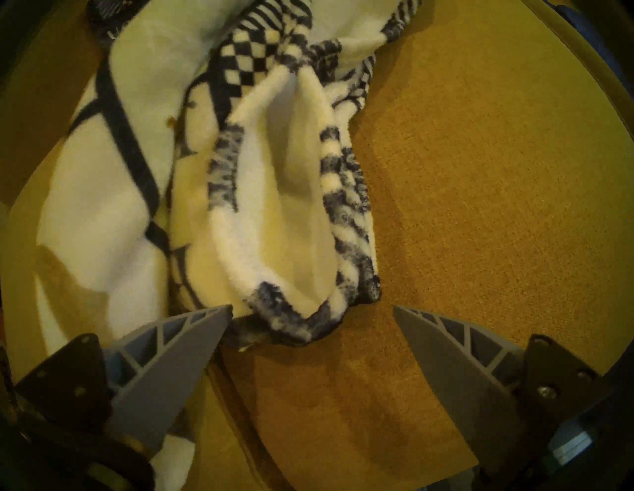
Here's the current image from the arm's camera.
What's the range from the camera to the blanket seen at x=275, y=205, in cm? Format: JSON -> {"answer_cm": 14.0}
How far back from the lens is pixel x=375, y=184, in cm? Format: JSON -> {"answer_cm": 18.1}
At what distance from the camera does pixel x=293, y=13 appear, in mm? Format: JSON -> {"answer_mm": 137}
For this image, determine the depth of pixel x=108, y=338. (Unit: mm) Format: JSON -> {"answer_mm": 119}
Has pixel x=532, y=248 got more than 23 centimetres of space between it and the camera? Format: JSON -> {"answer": false}
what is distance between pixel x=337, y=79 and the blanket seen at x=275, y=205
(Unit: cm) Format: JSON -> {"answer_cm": 11.2}
